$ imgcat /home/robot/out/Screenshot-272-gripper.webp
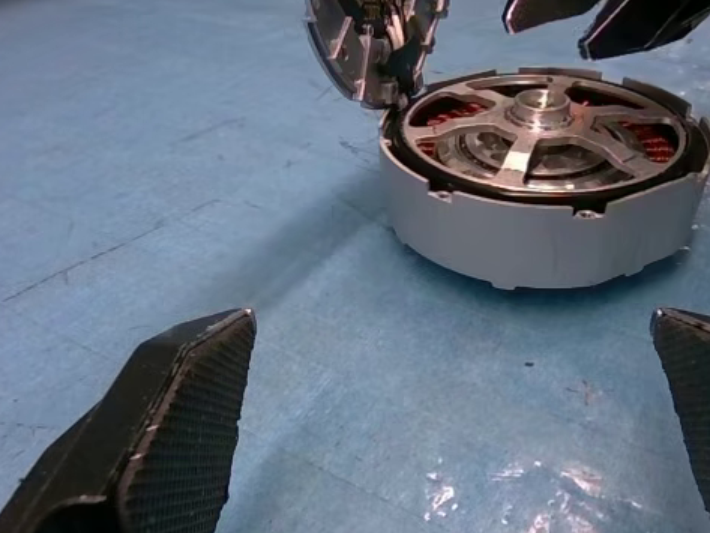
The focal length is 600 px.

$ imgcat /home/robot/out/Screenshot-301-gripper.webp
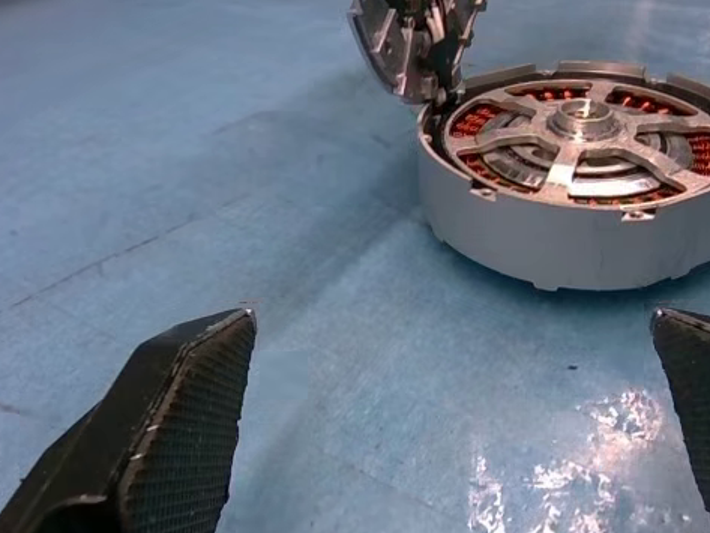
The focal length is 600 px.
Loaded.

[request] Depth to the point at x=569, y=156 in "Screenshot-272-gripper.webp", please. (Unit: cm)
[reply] That's 15.6 cm.
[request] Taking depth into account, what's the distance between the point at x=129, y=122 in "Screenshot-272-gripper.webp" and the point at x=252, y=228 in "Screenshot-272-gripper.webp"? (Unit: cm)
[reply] Somewhere around 10.8 cm.
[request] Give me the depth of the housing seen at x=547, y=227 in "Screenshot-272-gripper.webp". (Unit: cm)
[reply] Maybe 13.2 cm.
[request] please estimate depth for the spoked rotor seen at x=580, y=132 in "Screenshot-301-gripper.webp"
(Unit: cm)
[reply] Approximately 15.9 cm.
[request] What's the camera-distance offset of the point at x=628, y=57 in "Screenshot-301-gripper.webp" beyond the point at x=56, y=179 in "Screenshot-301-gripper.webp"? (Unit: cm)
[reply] Around 5.6 cm deeper.
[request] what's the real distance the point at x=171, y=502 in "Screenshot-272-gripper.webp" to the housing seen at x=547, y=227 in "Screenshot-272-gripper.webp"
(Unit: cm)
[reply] 9.7 cm or so.
